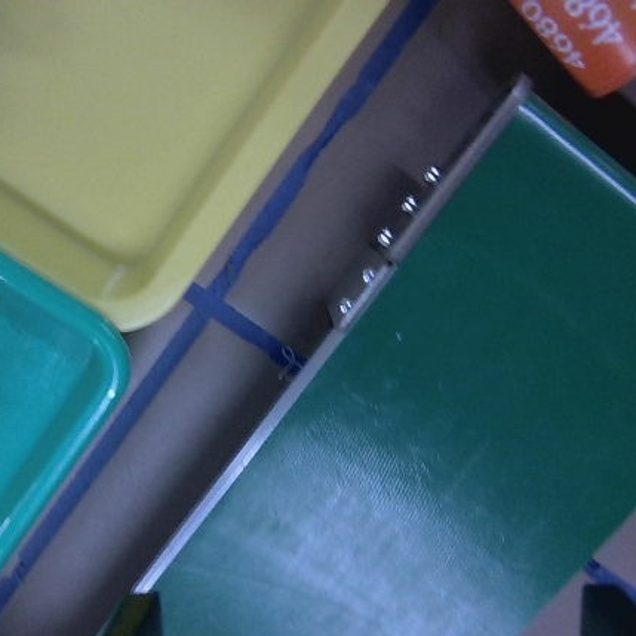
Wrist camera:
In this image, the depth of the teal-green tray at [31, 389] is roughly thirty-three centimetres.
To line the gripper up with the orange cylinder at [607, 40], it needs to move ten centimetres to the right.
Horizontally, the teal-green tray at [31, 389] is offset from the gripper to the left.
